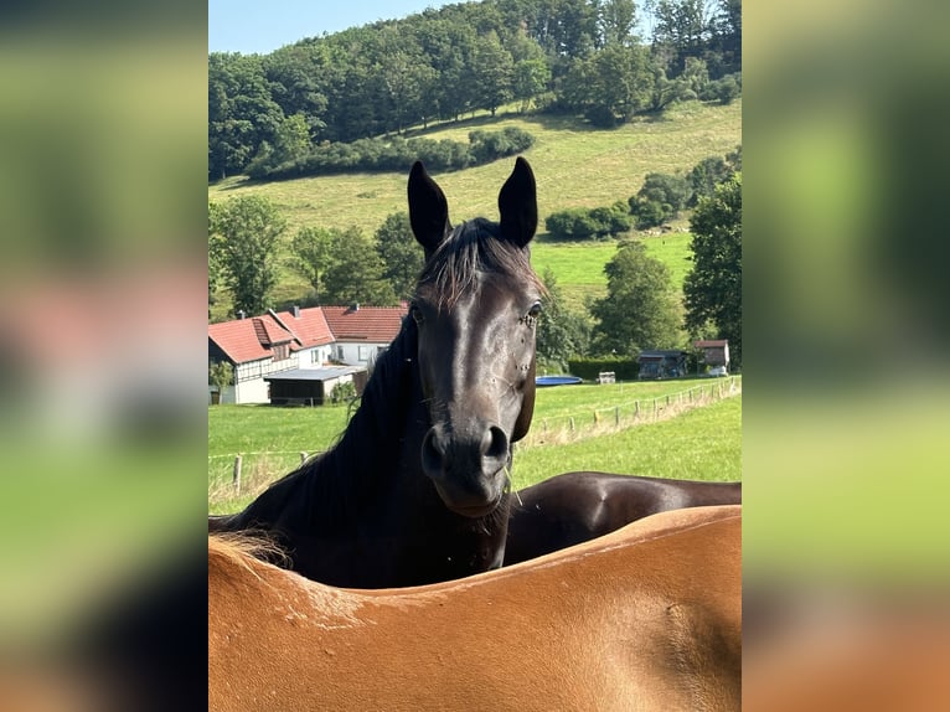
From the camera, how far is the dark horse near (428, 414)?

I'd say 2714 mm.

